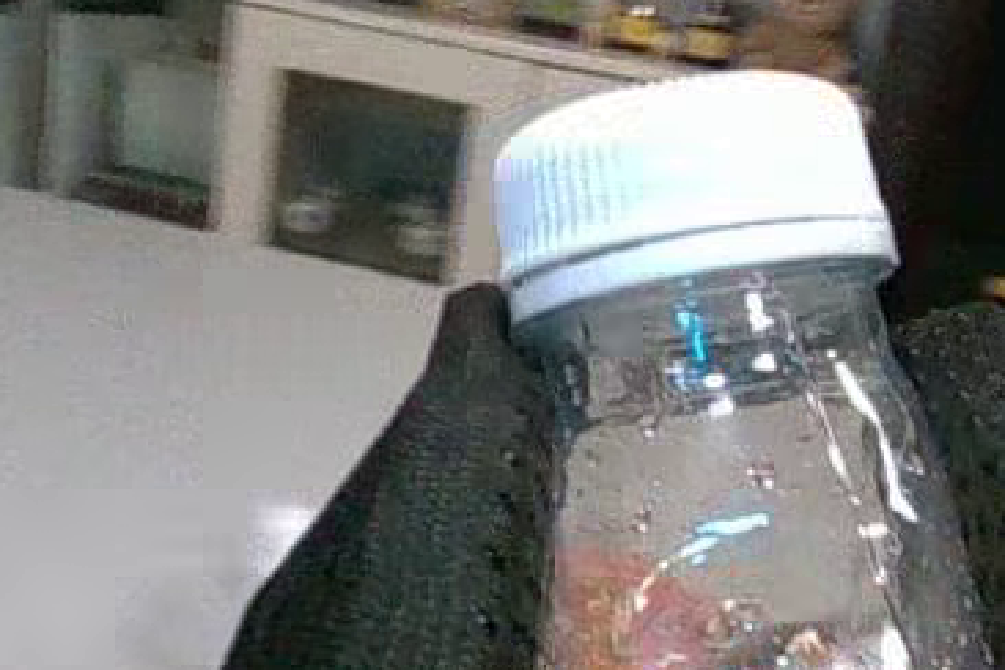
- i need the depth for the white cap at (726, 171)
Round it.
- around 3 inches
